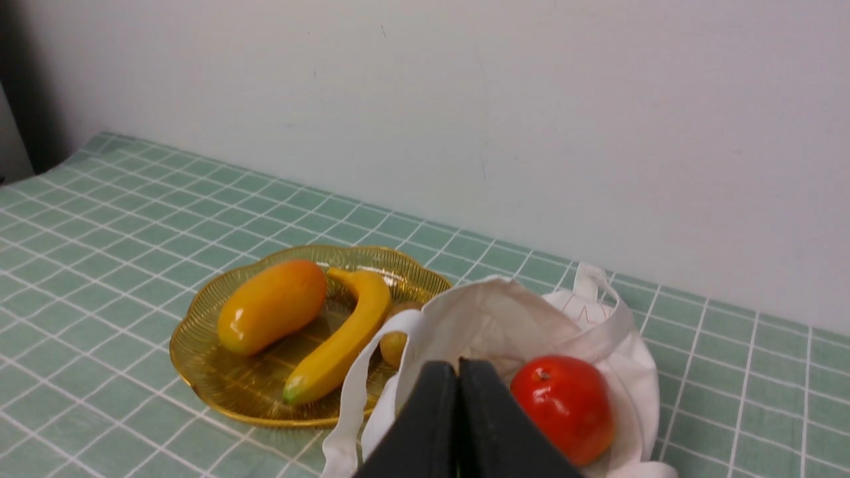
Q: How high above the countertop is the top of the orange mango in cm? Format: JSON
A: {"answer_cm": 6.1}
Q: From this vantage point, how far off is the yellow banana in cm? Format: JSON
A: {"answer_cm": 49.6}
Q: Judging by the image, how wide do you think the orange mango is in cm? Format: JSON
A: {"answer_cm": 6.1}
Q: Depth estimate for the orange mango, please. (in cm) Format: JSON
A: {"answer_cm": 54.2}
